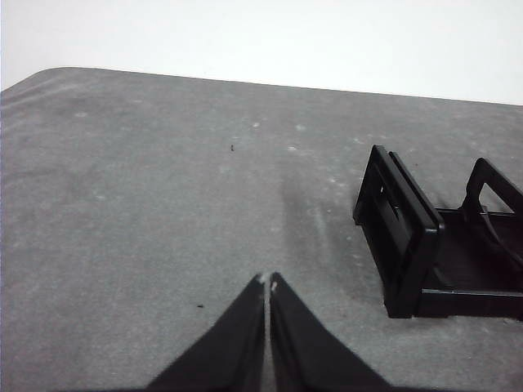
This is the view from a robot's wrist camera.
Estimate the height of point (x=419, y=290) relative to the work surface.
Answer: 0.026 m
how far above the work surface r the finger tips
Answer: 0.118 m
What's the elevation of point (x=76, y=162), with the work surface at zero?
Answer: 0.000 m
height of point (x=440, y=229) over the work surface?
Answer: 0.078 m
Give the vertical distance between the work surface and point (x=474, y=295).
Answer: 0.021 m
